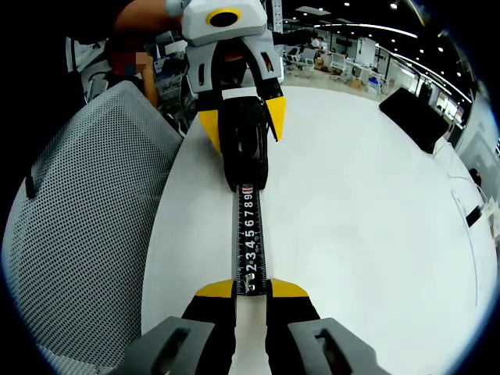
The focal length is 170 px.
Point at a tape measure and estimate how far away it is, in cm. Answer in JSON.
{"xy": [251, 257], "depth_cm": 12.3}
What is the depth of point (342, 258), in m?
0.129
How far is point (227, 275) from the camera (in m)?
0.127
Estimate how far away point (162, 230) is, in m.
0.153
